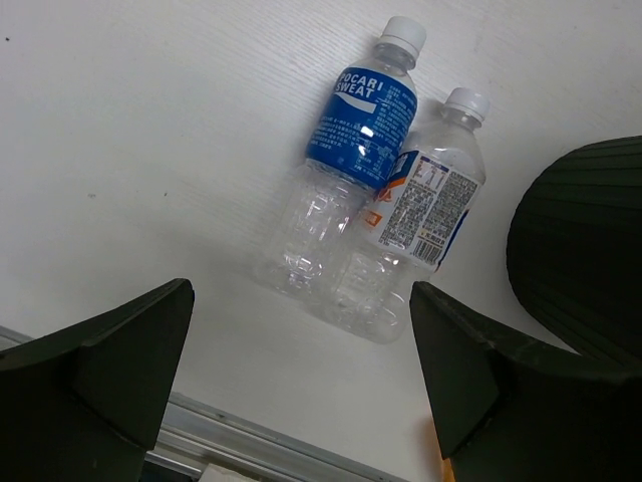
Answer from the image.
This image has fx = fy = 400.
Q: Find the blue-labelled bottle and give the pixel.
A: (353, 166)
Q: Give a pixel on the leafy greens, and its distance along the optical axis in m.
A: I can't see the leafy greens here.
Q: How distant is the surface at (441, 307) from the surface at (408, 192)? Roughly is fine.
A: 0.17 metres
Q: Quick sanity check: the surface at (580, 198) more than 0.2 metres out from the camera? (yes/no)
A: yes
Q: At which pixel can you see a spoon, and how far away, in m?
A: I don't see any spoon in this image.
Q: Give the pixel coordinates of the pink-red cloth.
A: I don't see the pink-red cloth anywhere in the frame.
